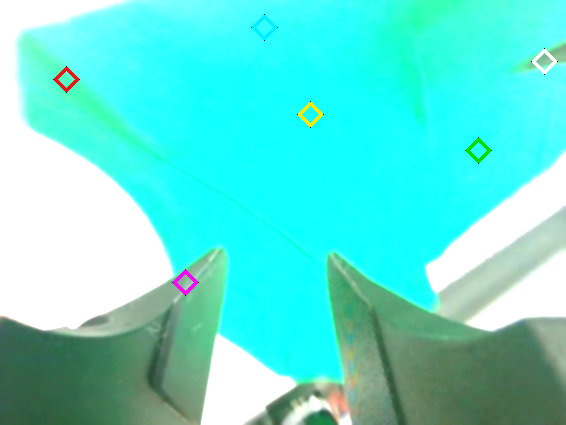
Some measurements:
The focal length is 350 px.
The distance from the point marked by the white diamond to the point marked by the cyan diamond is 17.0 cm.
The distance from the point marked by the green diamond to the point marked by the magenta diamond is 36.1 cm.
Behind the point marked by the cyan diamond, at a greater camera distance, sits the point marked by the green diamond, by 14.0 cm.
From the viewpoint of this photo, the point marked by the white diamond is 20.3 cm away.
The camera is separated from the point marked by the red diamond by 18.8 cm.
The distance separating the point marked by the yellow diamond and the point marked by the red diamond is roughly 15.6 cm.
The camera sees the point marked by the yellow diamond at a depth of 25.7 cm.
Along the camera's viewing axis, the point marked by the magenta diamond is 10.3 cm out.
